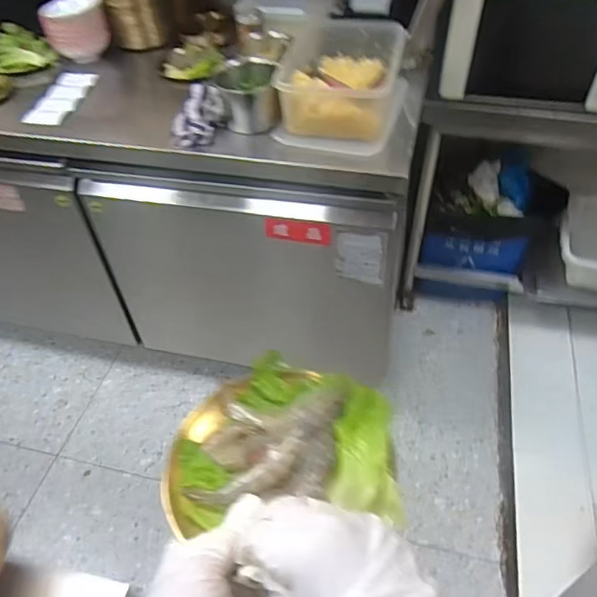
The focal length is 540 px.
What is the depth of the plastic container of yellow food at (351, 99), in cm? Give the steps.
Edge pixels: (274, 77), (397, 77)
Actual span ≈ 25.5 cm
Span in the image = 397 − 274 = 123 px
Depth = focal length × actual span ÷ span in the image = 540 × 25.5 ÷ 123 = 112.0 cm
